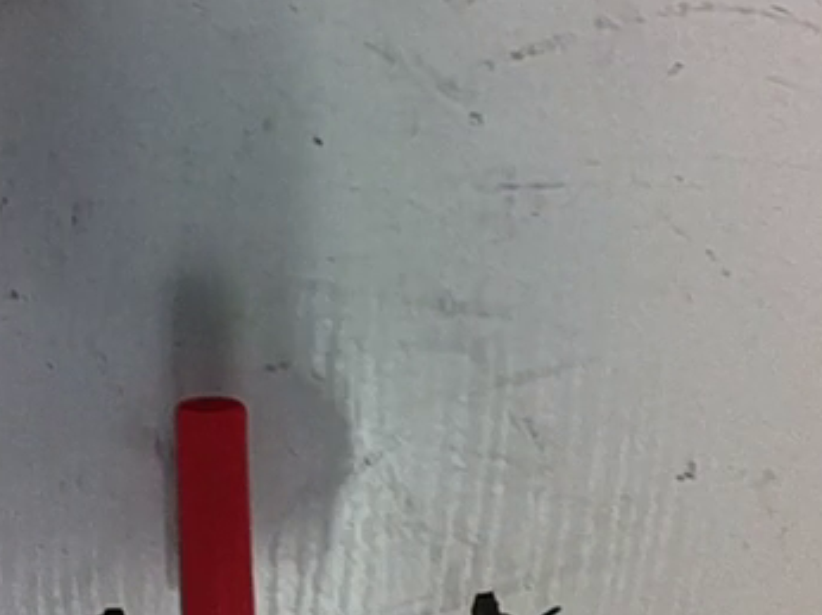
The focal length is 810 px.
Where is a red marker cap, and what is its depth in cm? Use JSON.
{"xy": [212, 421], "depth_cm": 12.1}
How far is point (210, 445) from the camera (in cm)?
12.1
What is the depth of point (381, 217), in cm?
13.2
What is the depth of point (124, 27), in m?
0.122
